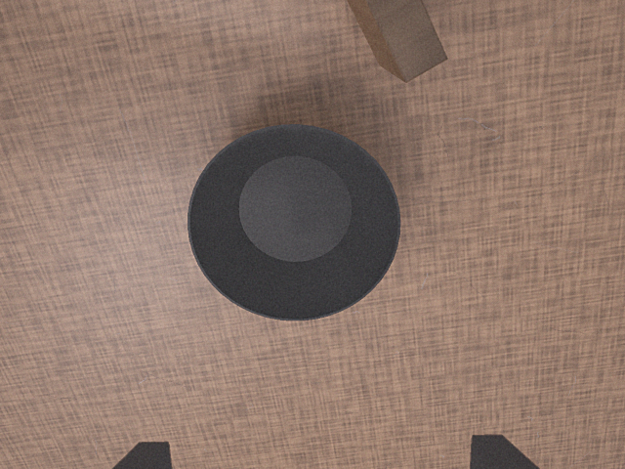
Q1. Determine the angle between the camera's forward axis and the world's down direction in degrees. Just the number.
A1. 24

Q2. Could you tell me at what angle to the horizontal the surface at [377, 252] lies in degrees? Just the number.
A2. 55

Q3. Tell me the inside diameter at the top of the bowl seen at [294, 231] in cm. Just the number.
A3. 11

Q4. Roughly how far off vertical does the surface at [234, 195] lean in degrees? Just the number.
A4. 44

